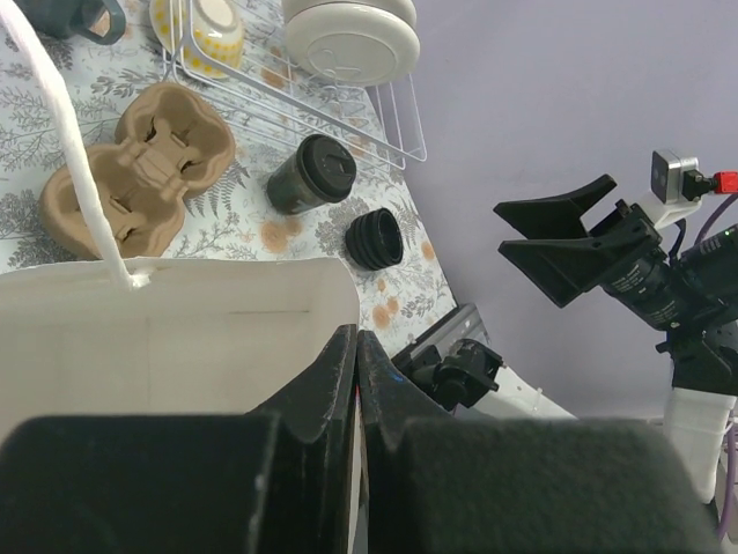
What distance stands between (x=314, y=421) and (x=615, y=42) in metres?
0.812

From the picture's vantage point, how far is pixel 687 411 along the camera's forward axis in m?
0.492

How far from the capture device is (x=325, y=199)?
1.852 feet

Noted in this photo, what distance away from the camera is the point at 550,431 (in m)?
0.033

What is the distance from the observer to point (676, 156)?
404mm

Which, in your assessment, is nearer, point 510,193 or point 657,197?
point 657,197

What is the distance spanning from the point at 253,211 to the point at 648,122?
59.9 cm

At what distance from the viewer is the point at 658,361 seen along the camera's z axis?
784 mm

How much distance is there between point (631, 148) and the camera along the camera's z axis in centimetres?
71.0

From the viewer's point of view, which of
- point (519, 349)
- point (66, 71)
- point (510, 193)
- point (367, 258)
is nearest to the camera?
point (66, 71)

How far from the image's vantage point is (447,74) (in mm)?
833

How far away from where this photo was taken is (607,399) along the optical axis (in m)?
0.852

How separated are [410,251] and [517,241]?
1.373 feet

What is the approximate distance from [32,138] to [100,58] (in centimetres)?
13.3

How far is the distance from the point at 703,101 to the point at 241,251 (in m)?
0.674

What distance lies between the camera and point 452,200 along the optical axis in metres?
0.895

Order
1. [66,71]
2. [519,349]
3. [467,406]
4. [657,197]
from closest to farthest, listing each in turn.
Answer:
[657,197]
[66,71]
[467,406]
[519,349]

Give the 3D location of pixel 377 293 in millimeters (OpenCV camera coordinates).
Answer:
(14, 26, 732)

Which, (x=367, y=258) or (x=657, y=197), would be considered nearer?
(x=657, y=197)

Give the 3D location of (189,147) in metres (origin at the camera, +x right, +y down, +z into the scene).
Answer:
(-0.203, -0.146, 0.508)

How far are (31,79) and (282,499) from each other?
55.1cm

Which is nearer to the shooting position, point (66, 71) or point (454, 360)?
point (66, 71)

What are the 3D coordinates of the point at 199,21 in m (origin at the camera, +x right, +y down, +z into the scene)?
(-0.199, -0.300, 0.526)
